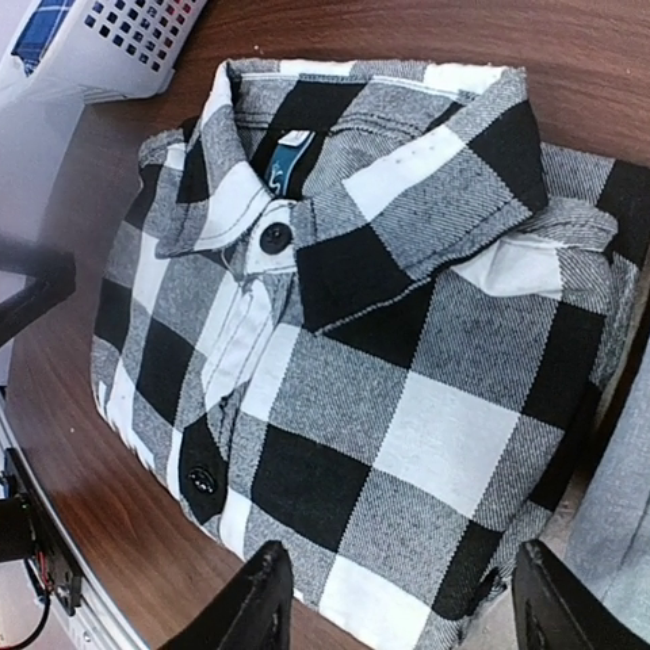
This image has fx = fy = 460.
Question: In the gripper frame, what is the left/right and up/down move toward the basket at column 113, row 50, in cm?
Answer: 18.6 centimeters to the left / 15.9 centimeters up

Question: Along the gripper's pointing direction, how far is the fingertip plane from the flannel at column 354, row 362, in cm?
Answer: 6.3 centimeters

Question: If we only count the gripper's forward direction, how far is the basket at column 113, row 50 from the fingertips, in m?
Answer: 0.212 meters

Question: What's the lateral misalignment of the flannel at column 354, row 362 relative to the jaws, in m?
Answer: 0.015 meters to the left

